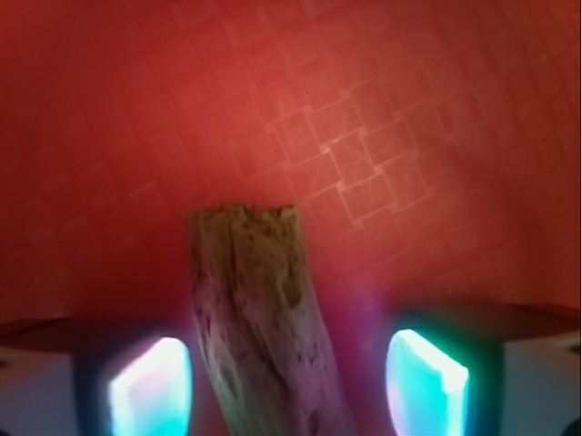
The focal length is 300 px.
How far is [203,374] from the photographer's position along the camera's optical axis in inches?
2.41

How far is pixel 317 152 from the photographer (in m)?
0.061

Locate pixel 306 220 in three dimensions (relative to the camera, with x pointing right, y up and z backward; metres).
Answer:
(0.006, 0.000, -0.061)

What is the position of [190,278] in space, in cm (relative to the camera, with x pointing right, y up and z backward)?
(-1.8, -1.2, -6.1)

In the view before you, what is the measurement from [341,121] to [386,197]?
0.018 meters

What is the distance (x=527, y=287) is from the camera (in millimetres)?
64

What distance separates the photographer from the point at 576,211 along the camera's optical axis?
63mm

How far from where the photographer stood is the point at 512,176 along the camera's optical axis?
0.203 ft

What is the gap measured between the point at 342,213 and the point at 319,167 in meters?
0.010

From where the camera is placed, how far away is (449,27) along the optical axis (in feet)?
0.194

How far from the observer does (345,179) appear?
6.1 cm

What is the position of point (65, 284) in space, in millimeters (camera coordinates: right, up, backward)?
(-44, -13, -60)

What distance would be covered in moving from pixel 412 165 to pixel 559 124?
39 millimetres

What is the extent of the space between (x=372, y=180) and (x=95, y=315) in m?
0.064

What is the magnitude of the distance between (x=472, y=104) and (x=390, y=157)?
0.021 meters

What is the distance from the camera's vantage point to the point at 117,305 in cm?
6.1

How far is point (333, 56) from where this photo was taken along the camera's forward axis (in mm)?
59
